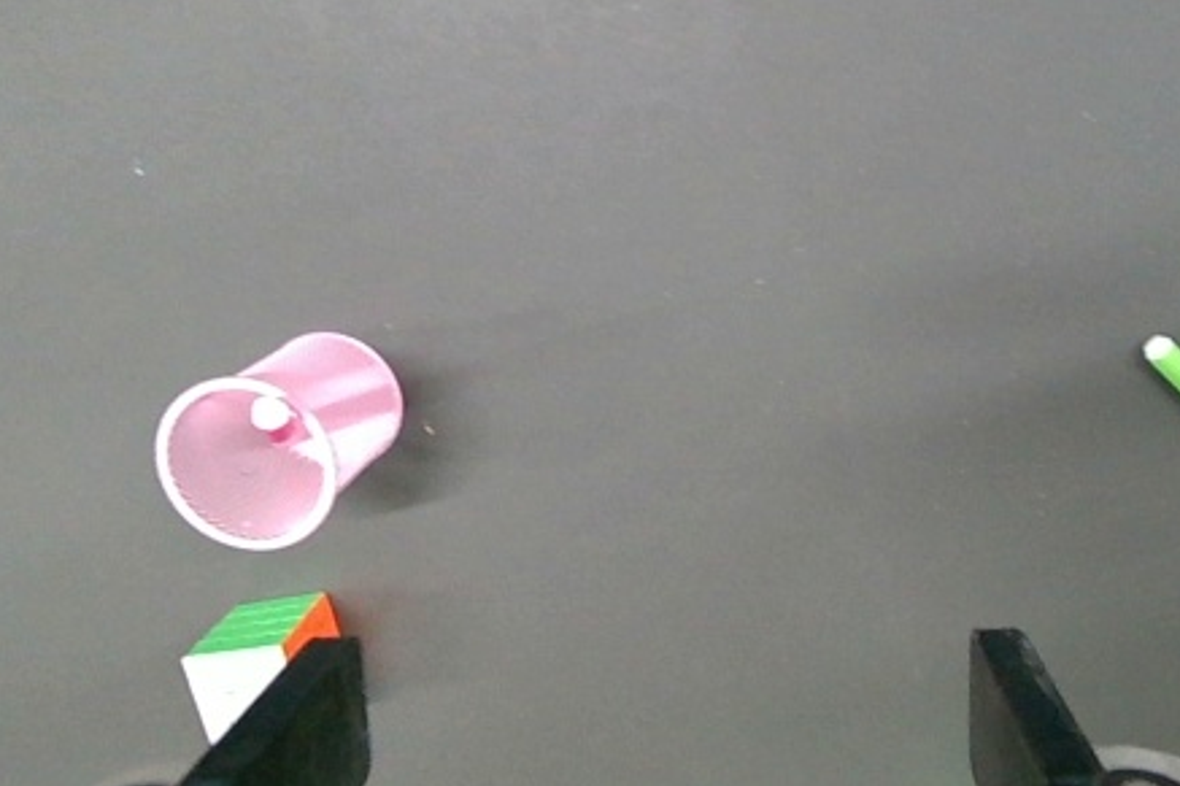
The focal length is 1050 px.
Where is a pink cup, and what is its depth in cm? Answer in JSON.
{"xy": [257, 449], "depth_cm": 56.0}
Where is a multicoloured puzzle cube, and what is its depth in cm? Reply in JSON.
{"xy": [257, 638], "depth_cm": 59.0}
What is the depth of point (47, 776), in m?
0.678
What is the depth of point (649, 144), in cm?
55.0
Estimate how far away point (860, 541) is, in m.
0.597
